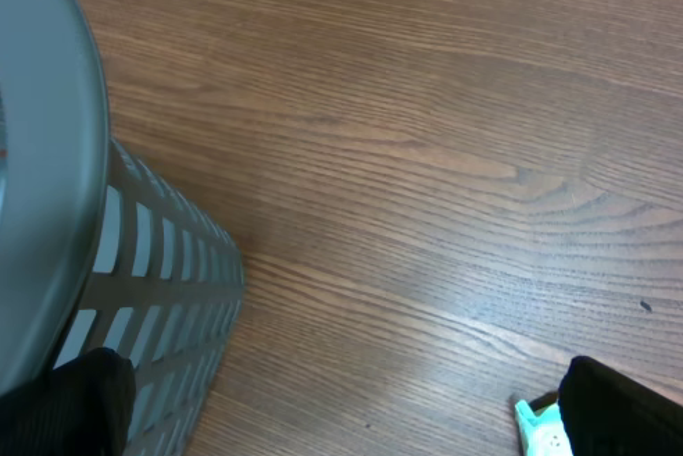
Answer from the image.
Prompt: What is the lateral distance, with direction, from the gripper tips to the grey slotted laundry basket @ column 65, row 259?
A) 5.0 cm to the left
B) 5.0 cm to the right
Response: A

Prompt: Looking at the wrist feed, should the fingers be moved up or down to point at the grey slotted laundry basket?
A) up
B) down
Response: A

